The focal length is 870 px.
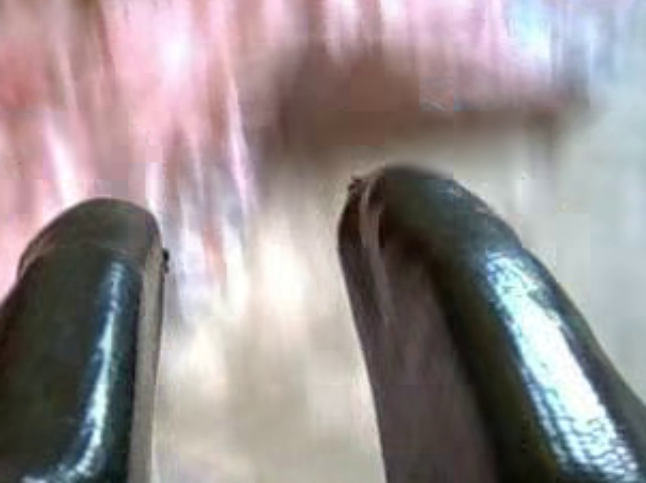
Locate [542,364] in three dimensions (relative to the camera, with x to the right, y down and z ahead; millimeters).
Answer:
(16, 9, 64)

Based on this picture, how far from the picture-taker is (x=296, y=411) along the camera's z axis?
18.95 inches

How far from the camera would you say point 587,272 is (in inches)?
23.10

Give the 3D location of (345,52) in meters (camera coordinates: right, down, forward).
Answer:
(0.015, -0.140, 0.669)

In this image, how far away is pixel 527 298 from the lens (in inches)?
2.69

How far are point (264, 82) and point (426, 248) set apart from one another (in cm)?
58.0

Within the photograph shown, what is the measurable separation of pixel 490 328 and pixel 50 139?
56.6 cm

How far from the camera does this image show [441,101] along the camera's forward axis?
2.325ft

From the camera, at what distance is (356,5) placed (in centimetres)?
66.1

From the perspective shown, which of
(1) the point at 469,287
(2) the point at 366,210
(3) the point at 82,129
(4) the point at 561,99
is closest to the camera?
(1) the point at 469,287

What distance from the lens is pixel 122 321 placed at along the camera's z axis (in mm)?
68

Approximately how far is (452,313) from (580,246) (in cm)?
56.0

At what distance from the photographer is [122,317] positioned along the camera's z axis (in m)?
0.068

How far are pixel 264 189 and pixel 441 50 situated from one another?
181 mm

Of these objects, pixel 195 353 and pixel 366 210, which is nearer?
pixel 366 210

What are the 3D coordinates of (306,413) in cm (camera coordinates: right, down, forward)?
(-1.0, 9.8, 48.1)

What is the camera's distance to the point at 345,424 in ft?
1.566

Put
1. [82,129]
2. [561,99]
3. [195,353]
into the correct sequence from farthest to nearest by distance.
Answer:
[561,99] → [82,129] → [195,353]

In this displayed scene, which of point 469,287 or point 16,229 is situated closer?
point 469,287

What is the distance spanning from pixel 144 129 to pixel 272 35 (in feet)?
0.381

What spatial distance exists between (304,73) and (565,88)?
0.738ft

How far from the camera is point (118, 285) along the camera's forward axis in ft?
0.231

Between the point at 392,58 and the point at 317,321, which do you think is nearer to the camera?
the point at 317,321
